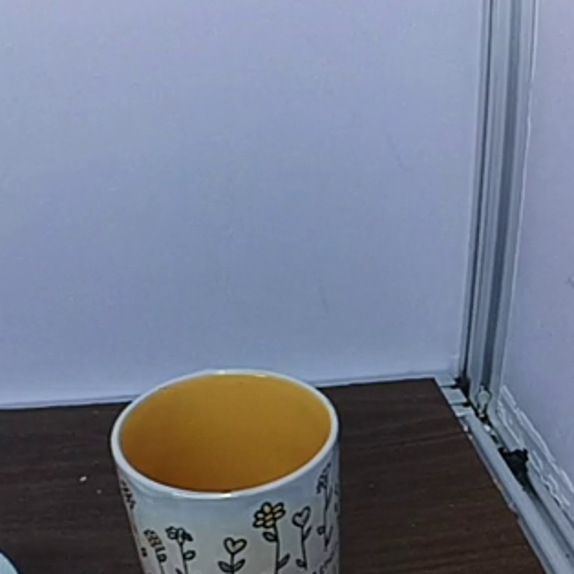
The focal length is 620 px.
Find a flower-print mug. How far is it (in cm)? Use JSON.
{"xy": [227, 454], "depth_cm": 27.5}
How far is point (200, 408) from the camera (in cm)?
26.6
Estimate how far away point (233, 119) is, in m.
0.42
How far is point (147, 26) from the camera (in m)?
0.38
